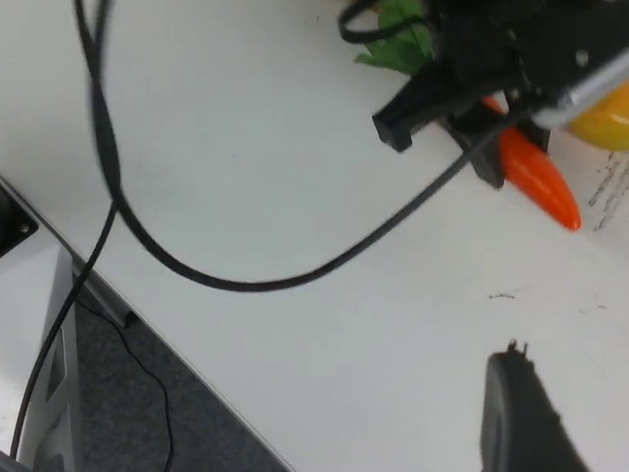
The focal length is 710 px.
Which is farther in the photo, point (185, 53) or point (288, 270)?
point (185, 53)

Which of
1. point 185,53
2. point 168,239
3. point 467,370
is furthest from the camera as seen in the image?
point 185,53

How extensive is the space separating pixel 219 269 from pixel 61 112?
260 mm

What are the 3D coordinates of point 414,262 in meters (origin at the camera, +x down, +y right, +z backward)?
(0.019, 0.073, -0.520)

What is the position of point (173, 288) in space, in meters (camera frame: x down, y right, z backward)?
(0.040, -0.108, -0.541)

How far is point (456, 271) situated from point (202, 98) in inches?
11.65

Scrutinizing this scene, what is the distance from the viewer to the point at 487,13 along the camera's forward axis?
0.354 meters

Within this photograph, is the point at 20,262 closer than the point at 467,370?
No

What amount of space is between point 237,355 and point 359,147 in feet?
0.672

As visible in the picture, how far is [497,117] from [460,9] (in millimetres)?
74

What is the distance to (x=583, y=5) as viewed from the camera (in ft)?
1.096

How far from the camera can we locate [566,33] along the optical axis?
339 mm

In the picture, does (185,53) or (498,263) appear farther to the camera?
(185,53)

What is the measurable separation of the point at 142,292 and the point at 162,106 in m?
0.202

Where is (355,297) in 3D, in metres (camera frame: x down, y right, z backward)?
(0.044, 0.030, -0.511)

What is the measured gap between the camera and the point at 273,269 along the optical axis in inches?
21.09

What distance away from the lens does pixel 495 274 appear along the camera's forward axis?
0.503 metres

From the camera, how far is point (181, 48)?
703 mm

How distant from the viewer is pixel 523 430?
0.291 ft

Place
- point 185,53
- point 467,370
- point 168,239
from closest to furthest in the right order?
point 467,370 < point 168,239 < point 185,53

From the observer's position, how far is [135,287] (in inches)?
21.60

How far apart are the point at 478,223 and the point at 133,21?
0.436 m

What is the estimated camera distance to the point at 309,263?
0.534m
